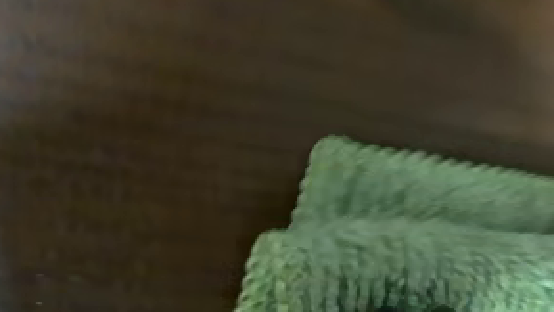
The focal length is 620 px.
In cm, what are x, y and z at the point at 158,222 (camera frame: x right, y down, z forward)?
(-1.8, 1.0, 10.3)

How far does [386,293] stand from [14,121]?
2.43 inches

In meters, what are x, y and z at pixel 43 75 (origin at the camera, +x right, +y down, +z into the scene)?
(-0.032, -0.011, 0.094)

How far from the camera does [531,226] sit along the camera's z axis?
0.12m

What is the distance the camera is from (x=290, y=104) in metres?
0.10

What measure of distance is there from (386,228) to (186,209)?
3.3 cm

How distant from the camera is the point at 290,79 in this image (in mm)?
104

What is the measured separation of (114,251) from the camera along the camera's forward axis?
0.336ft

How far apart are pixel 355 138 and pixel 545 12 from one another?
0.156 feet

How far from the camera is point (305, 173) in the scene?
10.8cm

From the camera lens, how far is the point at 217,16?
0.10m

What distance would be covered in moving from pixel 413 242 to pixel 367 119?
0.075 feet

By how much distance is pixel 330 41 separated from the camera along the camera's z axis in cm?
10.5

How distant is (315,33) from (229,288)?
45 millimetres

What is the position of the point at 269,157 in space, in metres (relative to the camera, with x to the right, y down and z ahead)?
(-0.001, 0.000, 0.106)

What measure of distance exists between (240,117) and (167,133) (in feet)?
0.04

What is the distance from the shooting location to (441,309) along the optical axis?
0.09 meters

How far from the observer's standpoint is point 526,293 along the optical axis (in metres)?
0.11
